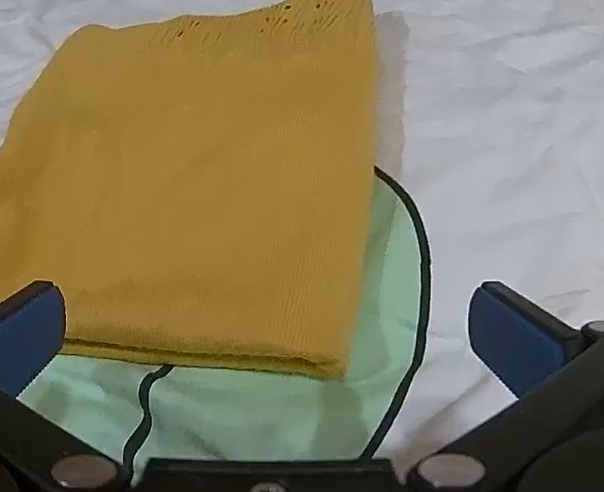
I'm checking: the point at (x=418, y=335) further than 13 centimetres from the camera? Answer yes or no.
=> yes
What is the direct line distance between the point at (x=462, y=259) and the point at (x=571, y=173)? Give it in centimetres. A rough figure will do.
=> about 6 centimetres
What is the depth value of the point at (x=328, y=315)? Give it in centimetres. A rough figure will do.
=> about 22 centimetres
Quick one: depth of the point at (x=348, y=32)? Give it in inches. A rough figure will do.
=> about 12 inches
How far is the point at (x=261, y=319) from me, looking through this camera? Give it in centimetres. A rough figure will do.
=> about 22 centimetres
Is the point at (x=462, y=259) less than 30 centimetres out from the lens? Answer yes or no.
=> yes
